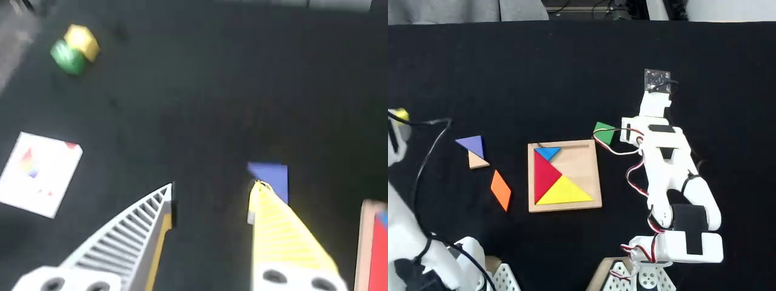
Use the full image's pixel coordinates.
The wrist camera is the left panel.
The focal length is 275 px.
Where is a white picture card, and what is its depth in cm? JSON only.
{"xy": [39, 172], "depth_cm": 38.5}
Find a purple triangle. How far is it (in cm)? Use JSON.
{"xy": [271, 176], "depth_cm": 32.5}
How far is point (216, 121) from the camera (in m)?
0.367
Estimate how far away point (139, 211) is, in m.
0.104
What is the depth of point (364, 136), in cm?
33.1
